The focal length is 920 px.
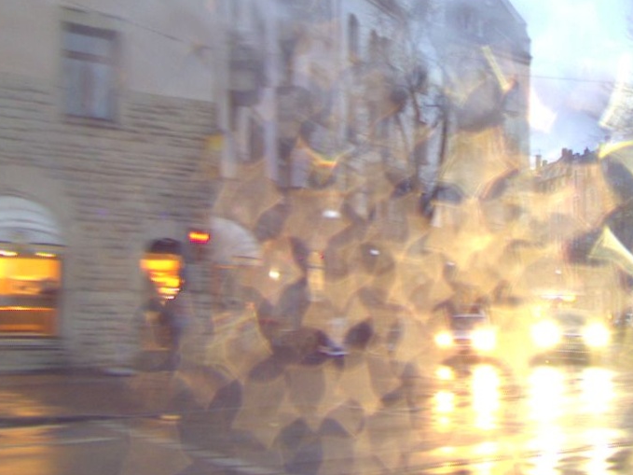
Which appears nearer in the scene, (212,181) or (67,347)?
(67,347)

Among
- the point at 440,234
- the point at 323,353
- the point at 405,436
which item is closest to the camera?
the point at 405,436

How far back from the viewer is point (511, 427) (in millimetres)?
10748

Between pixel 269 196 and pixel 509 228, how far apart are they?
77.7ft

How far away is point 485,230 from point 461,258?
3152 mm

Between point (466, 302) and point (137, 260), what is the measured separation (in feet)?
103

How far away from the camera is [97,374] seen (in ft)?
56.6

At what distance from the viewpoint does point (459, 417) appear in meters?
11.9

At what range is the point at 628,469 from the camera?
26.6 metres

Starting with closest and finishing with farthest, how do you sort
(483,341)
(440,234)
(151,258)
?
(151,258) → (483,341) → (440,234)

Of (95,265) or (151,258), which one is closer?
(95,265)

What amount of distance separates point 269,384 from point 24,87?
26.3 ft

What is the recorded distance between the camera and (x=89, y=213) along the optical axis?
19969 millimetres

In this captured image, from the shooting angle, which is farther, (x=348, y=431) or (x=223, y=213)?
(x=223, y=213)

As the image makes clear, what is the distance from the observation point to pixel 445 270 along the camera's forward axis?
48429 mm

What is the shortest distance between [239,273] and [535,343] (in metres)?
9.34

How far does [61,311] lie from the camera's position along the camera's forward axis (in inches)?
770

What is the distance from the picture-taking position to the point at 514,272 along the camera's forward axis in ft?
172

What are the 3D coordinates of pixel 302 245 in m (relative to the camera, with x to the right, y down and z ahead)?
(-0.51, 0.32, 36.32)

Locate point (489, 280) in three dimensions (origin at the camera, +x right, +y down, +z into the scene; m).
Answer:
(9.74, 2.31, 50.83)

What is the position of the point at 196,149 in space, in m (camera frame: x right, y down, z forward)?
(-2.74, -1.92, 21.33)

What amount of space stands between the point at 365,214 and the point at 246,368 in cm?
2295

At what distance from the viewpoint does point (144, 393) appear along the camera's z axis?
15413 millimetres
